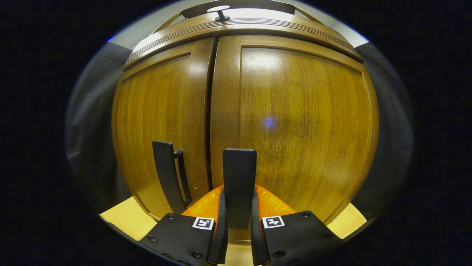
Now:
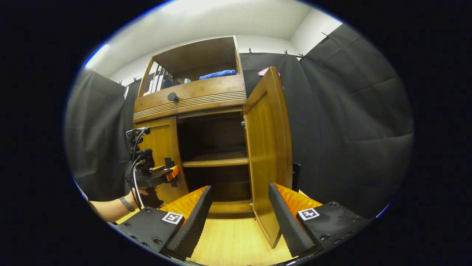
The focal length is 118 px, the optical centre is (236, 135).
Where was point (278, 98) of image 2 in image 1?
moved
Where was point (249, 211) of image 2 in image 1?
hidden
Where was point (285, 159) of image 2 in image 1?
moved
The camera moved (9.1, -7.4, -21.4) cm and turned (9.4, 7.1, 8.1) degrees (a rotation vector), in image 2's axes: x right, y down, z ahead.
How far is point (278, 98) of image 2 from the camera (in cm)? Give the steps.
Same point in image 1: it moved, so can't triangulate
Estimated depth ≈ 14.6 cm
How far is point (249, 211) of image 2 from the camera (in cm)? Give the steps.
Same point in image 1: hidden, so can't triangulate
Estimated depth ≈ 48.4 cm
